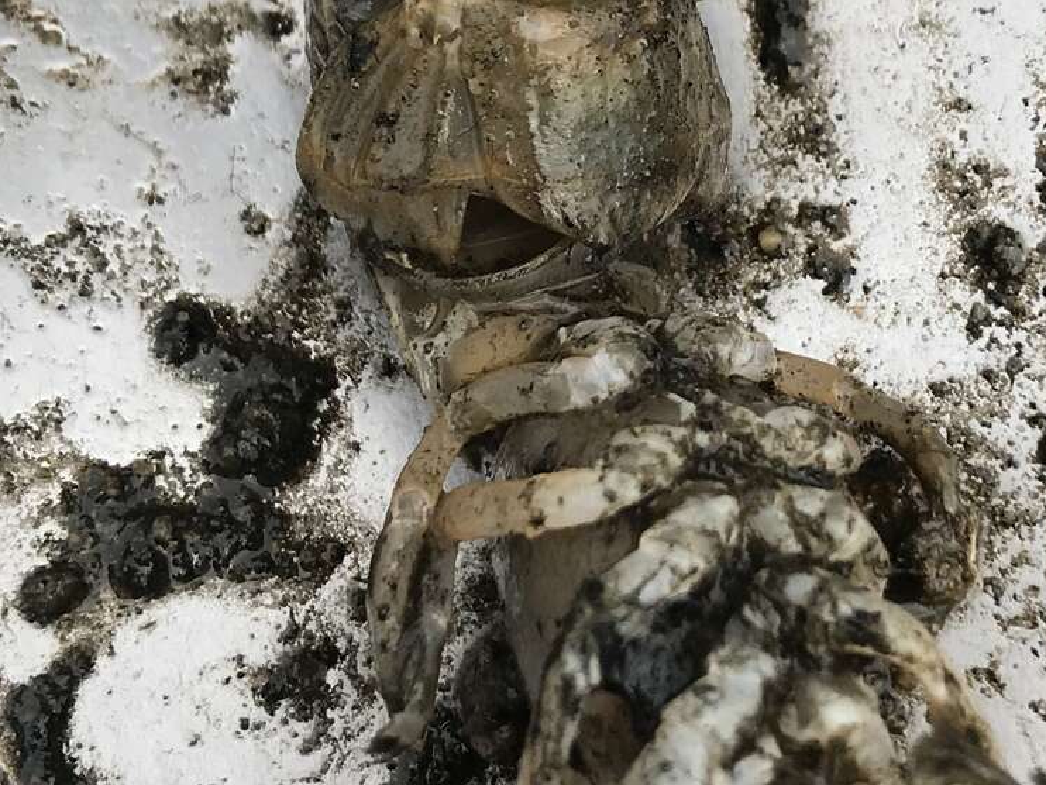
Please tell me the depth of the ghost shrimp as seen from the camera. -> 6.1 in
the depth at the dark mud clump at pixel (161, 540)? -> 6.5 in
